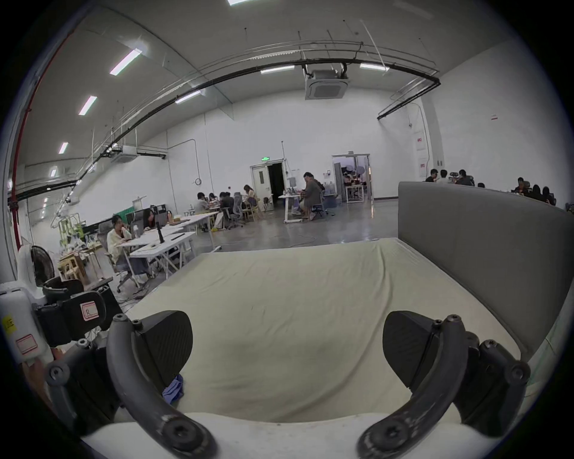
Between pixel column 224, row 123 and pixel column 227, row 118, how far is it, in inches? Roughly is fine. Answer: Around 12 inches.
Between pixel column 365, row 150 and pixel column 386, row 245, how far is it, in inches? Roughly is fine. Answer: Around 262 inches.
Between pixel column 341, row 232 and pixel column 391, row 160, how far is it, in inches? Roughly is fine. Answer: Around 212 inches.
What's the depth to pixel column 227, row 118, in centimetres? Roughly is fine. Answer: It's about 639 centimetres away.
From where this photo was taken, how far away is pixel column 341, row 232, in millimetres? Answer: 3536 millimetres from the camera.
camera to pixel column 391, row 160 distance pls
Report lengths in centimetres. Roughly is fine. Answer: Roughly 622 centimetres from the viewpoint.
